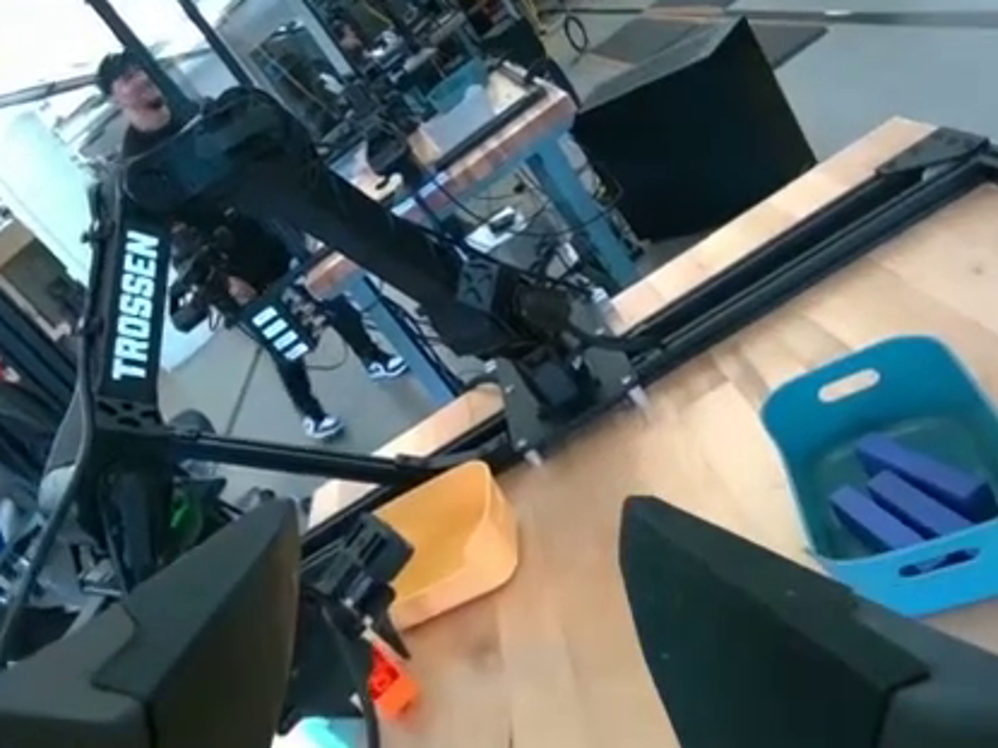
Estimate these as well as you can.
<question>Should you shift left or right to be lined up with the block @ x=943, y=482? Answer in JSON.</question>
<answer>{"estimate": "right"}</answer>
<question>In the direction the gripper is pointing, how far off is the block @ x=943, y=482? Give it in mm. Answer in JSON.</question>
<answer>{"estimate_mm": 263}</answer>
